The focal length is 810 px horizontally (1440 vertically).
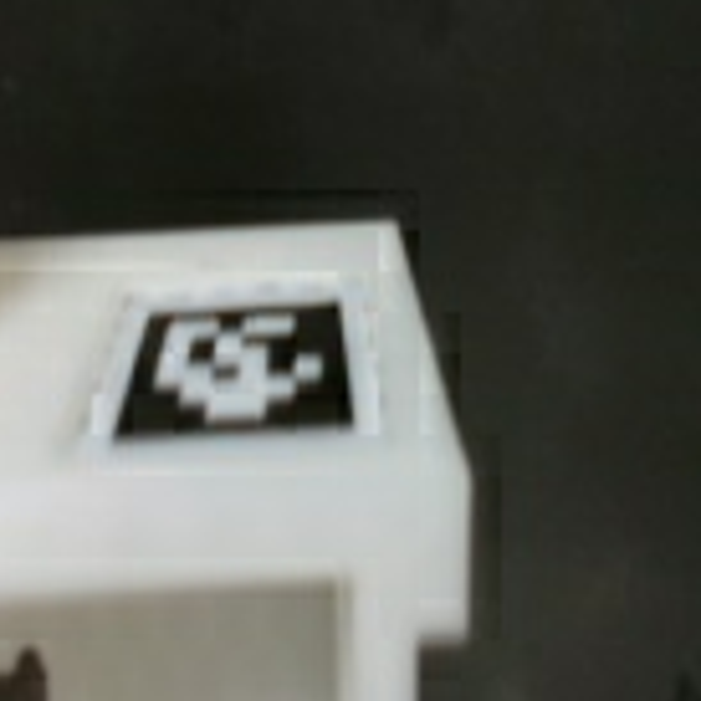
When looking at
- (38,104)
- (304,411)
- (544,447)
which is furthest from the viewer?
(544,447)

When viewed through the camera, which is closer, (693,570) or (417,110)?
(417,110)

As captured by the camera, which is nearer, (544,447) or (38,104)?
(38,104)

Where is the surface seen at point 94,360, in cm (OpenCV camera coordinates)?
(-2.4, 0.1, 7.5)

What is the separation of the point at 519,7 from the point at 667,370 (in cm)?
5.0

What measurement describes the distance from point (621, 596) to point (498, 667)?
0.085 feet

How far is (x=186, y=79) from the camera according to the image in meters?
0.141

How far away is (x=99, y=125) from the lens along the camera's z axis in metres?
0.142

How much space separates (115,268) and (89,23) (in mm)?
56

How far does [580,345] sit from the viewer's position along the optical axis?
157 millimetres

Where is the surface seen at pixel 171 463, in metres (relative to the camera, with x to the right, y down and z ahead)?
(-0.014, 0.005, 0.060)

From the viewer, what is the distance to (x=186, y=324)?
0.264 feet

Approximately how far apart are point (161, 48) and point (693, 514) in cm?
11.5

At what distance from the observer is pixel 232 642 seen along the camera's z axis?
109 mm

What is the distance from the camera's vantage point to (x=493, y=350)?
15.6cm

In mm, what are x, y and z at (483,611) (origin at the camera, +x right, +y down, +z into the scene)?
(27, 30, 168)

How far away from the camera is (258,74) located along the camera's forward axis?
142 millimetres

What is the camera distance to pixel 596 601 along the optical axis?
0.169 m

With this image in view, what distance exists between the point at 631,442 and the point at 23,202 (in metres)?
0.118

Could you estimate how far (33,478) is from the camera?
0.195 feet

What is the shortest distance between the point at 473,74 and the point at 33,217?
0.081 m

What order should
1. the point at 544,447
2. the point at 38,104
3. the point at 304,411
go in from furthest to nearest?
1. the point at 544,447
2. the point at 38,104
3. the point at 304,411

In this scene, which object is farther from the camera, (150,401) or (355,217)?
(355,217)
